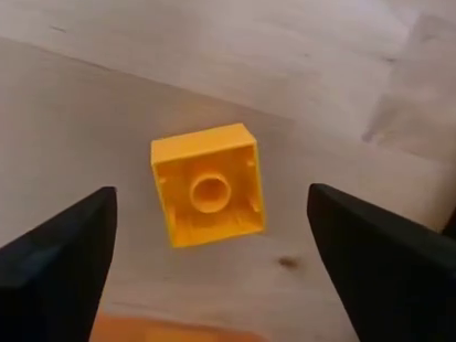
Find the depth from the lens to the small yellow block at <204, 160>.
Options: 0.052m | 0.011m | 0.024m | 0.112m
0.112m
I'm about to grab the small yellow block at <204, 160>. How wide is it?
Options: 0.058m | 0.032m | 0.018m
0.032m
